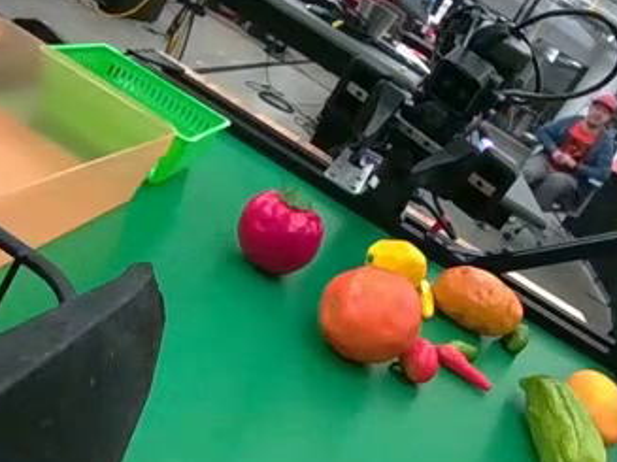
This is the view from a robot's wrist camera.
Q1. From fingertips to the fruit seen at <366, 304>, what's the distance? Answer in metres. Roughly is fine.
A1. Distance is 0.34 m.

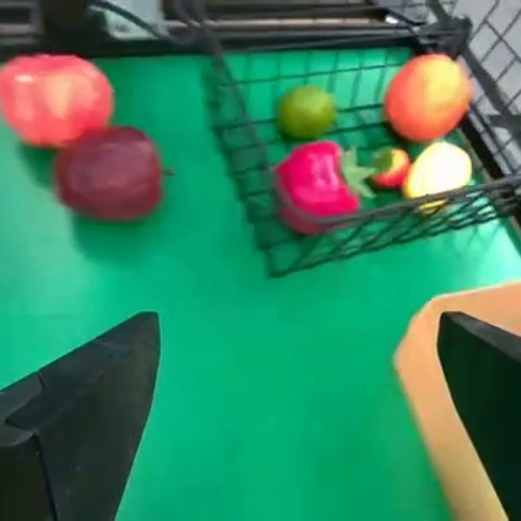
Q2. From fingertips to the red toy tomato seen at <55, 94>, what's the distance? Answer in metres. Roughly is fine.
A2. Distance is 0.31 m.

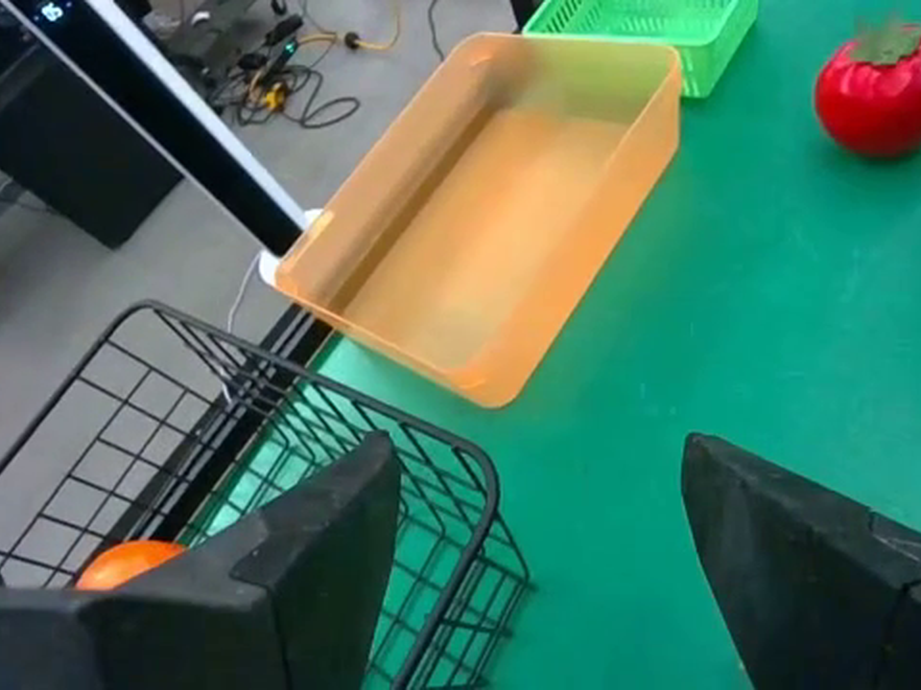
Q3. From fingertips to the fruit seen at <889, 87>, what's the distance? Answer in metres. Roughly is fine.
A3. Distance is 0.33 m.

